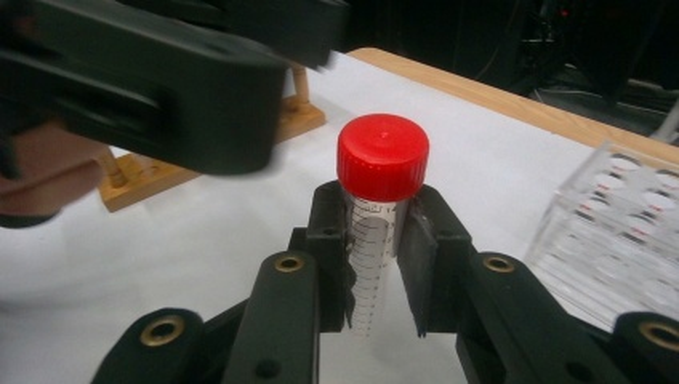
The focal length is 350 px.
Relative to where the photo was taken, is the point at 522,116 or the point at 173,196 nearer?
the point at 173,196

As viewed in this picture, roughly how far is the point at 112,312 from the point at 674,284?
34.5 cm

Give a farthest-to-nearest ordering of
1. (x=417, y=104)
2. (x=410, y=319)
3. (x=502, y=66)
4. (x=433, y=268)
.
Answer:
(x=502, y=66) > (x=417, y=104) > (x=410, y=319) > (x=433, y=268)

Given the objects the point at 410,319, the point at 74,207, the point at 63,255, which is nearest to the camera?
the point at 410,319

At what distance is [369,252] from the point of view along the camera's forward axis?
0.08 metres

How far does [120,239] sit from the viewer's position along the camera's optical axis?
11.52 inches

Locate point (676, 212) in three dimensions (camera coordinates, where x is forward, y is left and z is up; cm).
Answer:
(18.5, -18.0, -1.1)

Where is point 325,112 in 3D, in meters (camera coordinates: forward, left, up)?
(0.437, 0.016, 0.098)

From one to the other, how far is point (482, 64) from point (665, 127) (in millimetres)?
714

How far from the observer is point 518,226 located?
274 mm

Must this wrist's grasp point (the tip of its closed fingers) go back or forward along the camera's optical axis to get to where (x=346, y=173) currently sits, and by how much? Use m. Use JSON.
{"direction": "back", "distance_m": 0.042}

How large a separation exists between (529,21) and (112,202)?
1.82 meters

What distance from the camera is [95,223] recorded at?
0.31m

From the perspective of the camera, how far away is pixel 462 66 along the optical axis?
4.850 ft

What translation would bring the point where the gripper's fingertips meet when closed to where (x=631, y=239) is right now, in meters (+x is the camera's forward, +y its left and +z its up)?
(0.065, -0.142, -0.018)

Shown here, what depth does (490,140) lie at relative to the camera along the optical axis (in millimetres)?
368

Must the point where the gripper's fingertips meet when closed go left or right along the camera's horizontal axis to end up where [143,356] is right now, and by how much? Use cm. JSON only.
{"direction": "left", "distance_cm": 3.6}

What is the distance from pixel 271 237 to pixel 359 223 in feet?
0.71

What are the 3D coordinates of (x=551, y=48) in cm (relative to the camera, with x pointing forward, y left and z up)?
(168.0, -103.6, 69.3)

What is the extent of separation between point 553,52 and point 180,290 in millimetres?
2011

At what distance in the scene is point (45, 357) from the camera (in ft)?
0.72

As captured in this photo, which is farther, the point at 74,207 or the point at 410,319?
the point at 74,207

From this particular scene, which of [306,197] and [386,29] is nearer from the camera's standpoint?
[306,197]

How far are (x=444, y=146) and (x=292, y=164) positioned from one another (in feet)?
0.52

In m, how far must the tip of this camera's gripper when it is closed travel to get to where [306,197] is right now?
0.21

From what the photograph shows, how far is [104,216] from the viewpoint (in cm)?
31.5

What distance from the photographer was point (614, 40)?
1.42 meters
